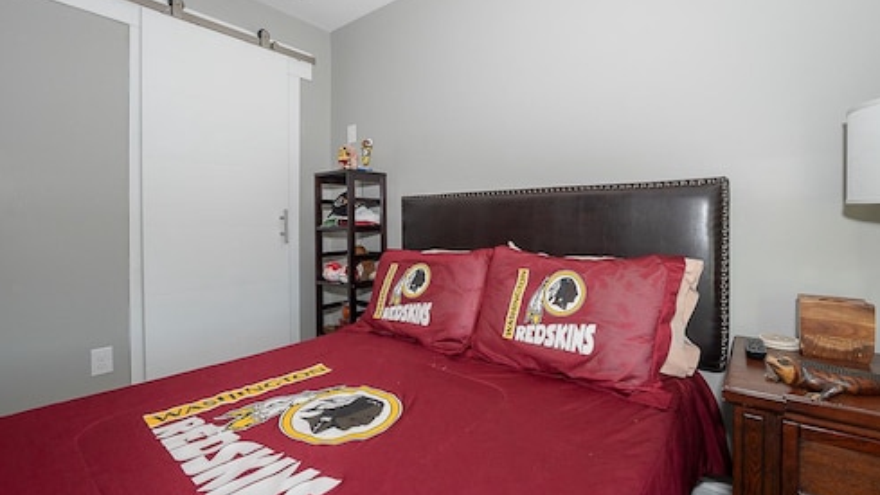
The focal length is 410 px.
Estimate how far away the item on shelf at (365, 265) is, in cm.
271.3
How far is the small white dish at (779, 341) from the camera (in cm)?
128.8
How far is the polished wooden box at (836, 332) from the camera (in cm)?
118.0
